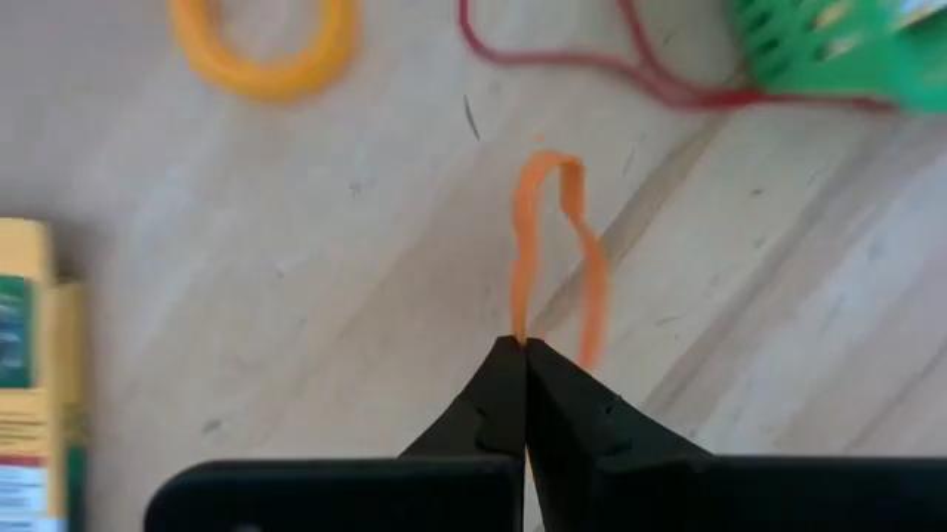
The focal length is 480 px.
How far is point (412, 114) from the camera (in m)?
0.145
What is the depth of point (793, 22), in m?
0.118
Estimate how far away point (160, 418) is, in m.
0.154
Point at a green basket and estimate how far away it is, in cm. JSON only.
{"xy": [830, 46], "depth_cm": 11.0}
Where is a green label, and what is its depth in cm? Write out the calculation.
Location: (15, 287)
Edge pixels: (16, 278), (16, 387)
Apparent span = 387 − 278 = 109 px
True span ≈ 3.2 cm
Depth = focal length × true span / apparent span = 480 × 3.2 / 109 = 14.1 cm
